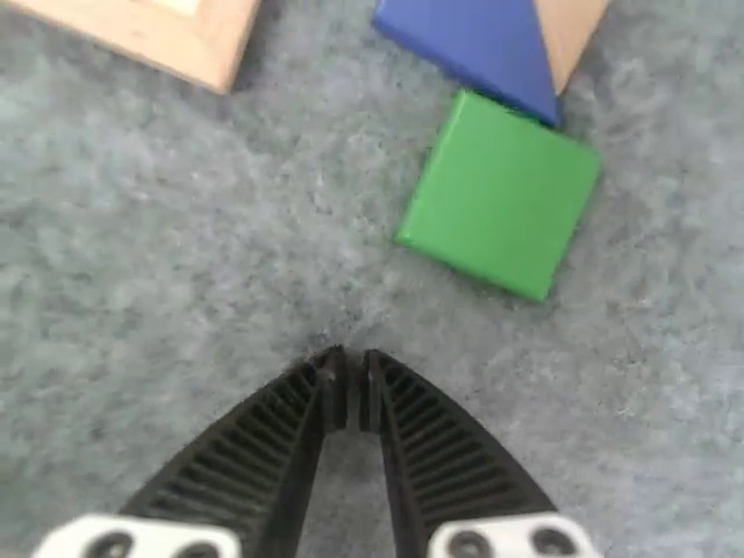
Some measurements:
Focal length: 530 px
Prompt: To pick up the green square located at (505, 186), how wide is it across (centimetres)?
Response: About 3.7 centimetres

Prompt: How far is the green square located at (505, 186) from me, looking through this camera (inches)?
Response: About 4.5 inches

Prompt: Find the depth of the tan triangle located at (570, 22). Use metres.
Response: About 0.113 metres

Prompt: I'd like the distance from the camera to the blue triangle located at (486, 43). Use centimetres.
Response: About 11.1 centimetres

